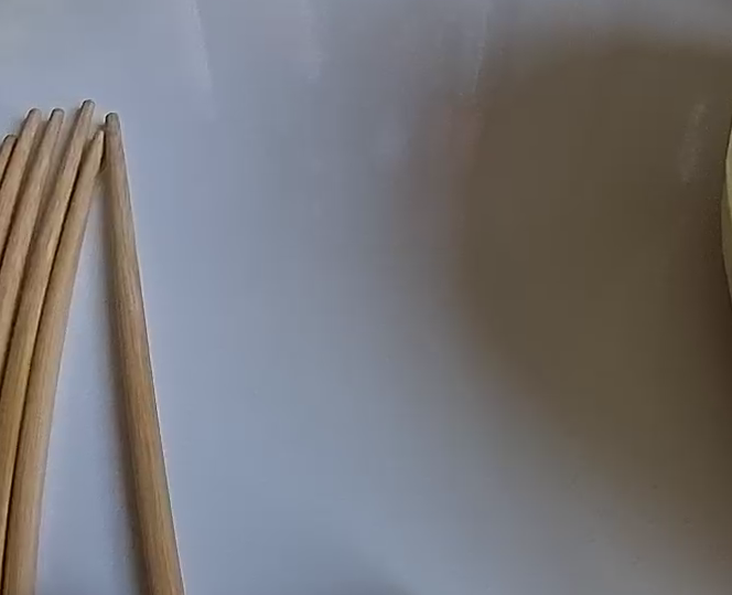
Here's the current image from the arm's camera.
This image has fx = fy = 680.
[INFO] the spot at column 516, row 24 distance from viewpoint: 25.9 cm
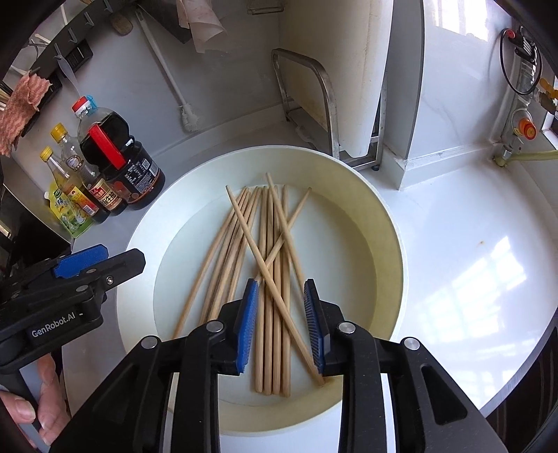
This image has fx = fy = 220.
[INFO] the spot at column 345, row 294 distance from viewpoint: 19.4 cm
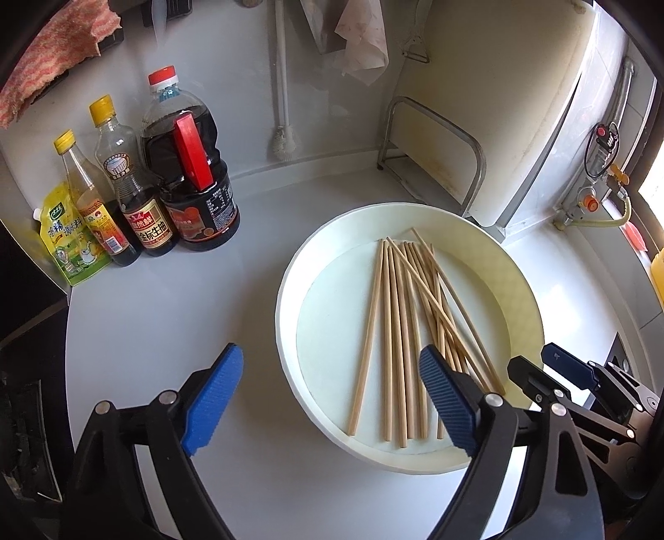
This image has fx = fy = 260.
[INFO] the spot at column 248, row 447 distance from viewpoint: 21.2 cm
